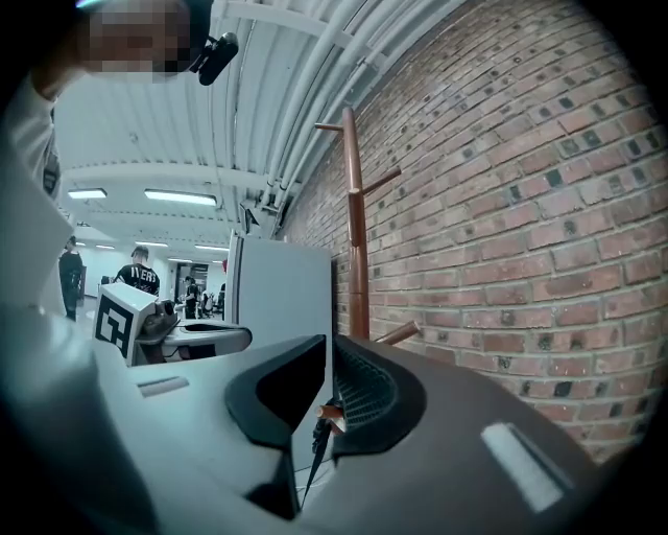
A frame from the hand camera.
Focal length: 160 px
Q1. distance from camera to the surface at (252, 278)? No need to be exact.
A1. Close to 68 centimetres.

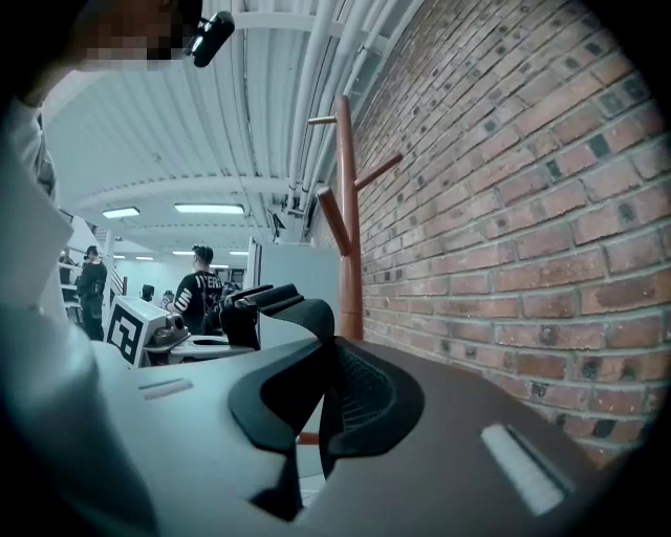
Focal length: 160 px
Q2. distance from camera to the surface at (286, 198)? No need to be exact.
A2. Close to 272 centimetres.

